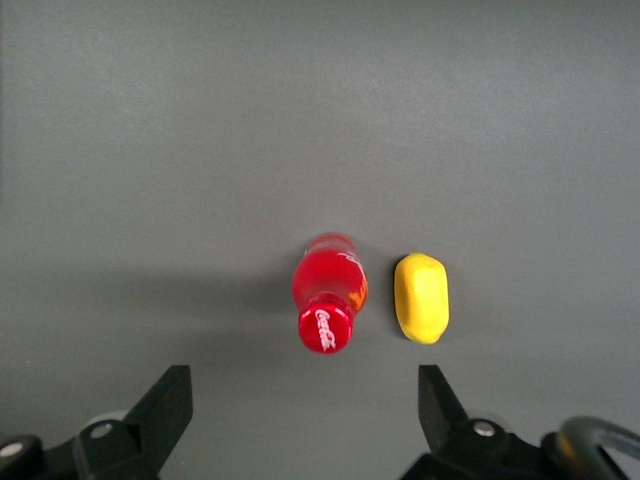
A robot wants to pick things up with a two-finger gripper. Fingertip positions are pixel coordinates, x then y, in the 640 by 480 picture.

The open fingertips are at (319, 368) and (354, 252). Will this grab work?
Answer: Yes

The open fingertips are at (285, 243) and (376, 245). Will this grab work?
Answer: No

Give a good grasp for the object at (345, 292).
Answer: [[282, 294], [371, 300]]

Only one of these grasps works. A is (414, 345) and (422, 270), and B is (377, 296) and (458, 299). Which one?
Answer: B

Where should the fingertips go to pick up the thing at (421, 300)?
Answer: [[383, 296], [452, 293]]

